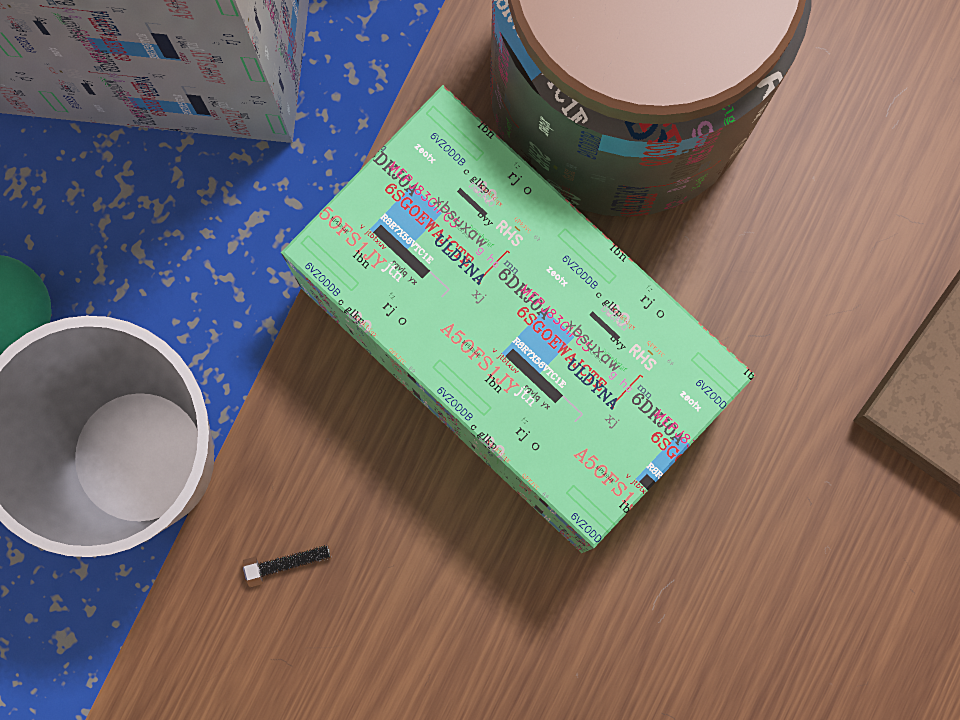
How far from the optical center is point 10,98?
67.6 cm

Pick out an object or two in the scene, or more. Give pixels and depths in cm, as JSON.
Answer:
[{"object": "bolt", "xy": [282, 564], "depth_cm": 67.9}, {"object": "cup", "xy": [98, 437], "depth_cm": 68.5}]

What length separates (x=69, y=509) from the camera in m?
0.65

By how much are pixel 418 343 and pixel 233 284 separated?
0.10m

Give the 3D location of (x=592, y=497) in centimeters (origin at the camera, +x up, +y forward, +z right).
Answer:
(-3.9, 61.3, 3.2)

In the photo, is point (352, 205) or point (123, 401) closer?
point (352, 205)

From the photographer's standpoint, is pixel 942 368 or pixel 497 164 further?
pixel 942 368

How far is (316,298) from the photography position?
67.1 centimetres

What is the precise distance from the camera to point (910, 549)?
68.6 centimetres

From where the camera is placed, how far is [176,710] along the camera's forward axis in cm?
68.0

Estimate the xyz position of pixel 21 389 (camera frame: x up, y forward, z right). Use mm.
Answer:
(-8, 618, -132)

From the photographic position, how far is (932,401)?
0.67m

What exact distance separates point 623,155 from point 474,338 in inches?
2.70

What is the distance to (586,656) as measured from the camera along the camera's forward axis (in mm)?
682

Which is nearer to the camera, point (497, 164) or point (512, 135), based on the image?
point (497, 164)

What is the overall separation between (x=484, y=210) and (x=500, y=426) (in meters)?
0.06

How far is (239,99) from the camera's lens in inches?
25.35

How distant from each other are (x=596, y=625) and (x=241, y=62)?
21.4 cm
